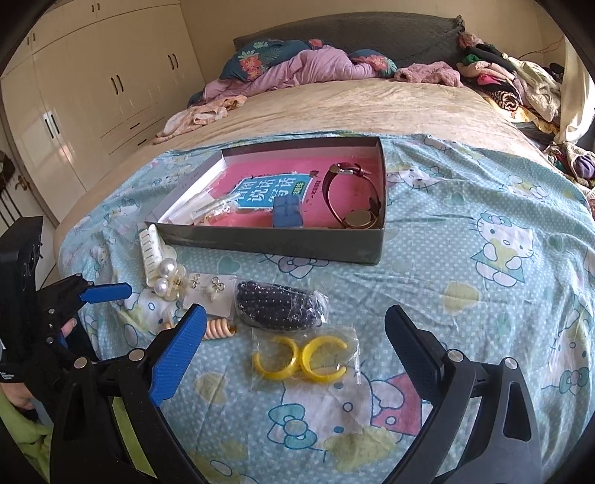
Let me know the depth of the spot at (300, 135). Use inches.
18.1 in.
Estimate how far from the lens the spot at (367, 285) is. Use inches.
7.3 in.
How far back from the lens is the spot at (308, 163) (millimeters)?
360 mm.
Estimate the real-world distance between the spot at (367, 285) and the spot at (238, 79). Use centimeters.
150.5 cm.
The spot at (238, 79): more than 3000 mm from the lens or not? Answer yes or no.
No.
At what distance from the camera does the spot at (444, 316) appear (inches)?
5.7 in.
